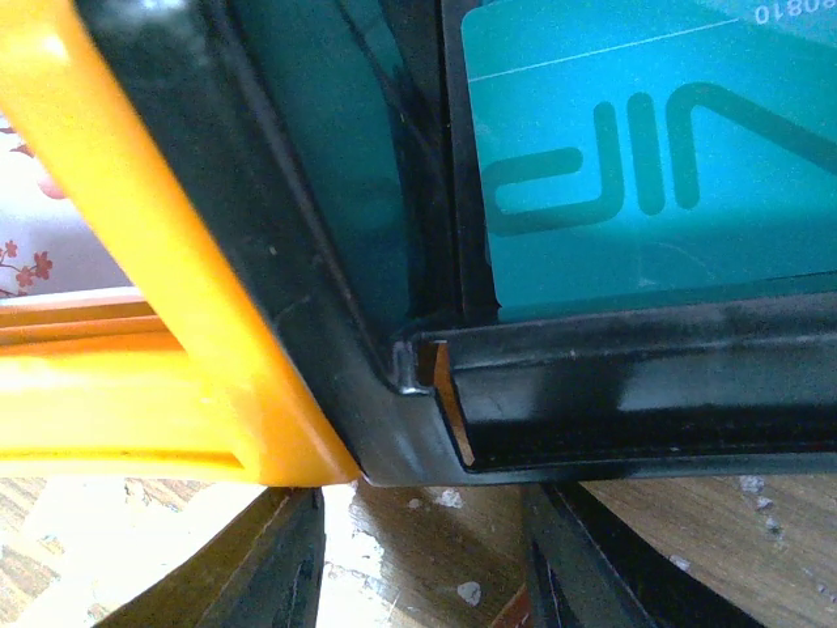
**Question:** The teal credit card: still ahead of the fingertips after they advance 3.5 centimeters in the direction they face?
**Answer:** No.

**Question:** Give me the side offset to the teal credit card, measured from the fingertips.
**Answer:** Right: 3.9 centimeters.

